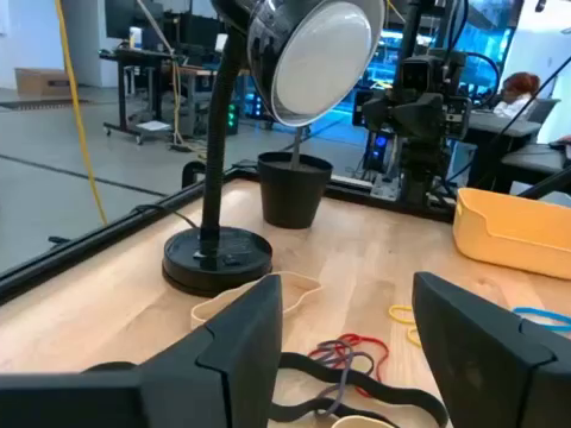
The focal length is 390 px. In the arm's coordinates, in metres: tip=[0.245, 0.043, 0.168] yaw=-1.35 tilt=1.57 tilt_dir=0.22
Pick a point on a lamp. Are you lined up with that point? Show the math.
Lamp: at (308, 39)
Where the gripper would land if lowered straight down: below the picture
Error right in the picture ≈ -0.023 m
Error up in the picture ≈ 0.212 m
Picture right, in the arm's axes = (cos(yaw), sin(yaw)) = (cos(-1.35), sin(-1.35)) = (0.219, -0.976)
Picture up, in the arm's axes = (-sin(yaw), cos(yaw)) = (0.976, 0.219)
Move = error right × picture right + error up × picture up = -0.023 × (0.219, -0.976) + 0.212 × (0.976, 0.219) = (0.202, 0.069) m
New position = tip + move = (0.245, 0.043) + (0.202, 0.069) = (0.447, 0.112) m
Distance to move = √(0.202² + 0.069²) = 0.213 m
Lined up (within 0.02 m)? 0.213 ≥ 0.02, so no
